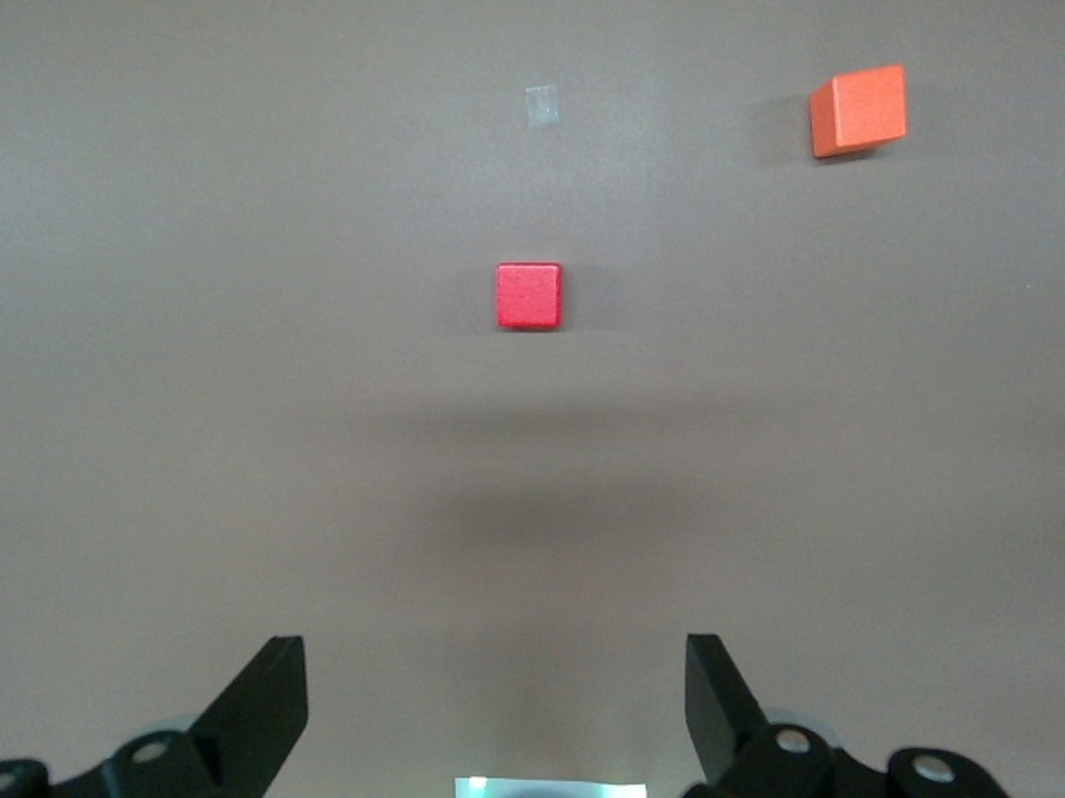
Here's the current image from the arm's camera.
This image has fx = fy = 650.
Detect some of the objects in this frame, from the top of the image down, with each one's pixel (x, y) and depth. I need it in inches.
- clear tape piece: [541, 102], 20.0 in
- orange block: [867, 108], 17.8 in
- red cube: [530, 295], 20.0 in

